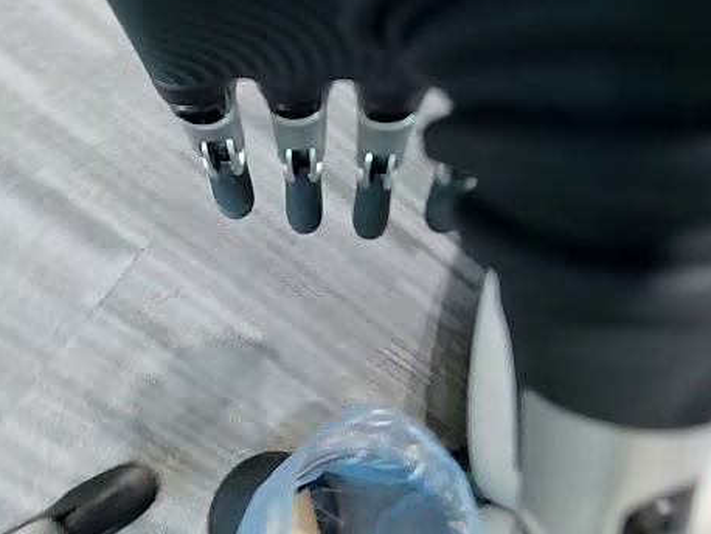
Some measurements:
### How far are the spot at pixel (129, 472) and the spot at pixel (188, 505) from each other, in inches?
About 3.1 inches, straight-line.

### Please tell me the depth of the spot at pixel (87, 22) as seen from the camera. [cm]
That's 65.1 centimeters.

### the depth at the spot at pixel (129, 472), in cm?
Somewhere near 54.7 centimeters.

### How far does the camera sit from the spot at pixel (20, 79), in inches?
Roughly 24.1 inches from the viewpoint.

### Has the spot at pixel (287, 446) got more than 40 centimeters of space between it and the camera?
Yes.

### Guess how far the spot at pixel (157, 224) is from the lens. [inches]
It's roughly 24.5 inches from the lens.

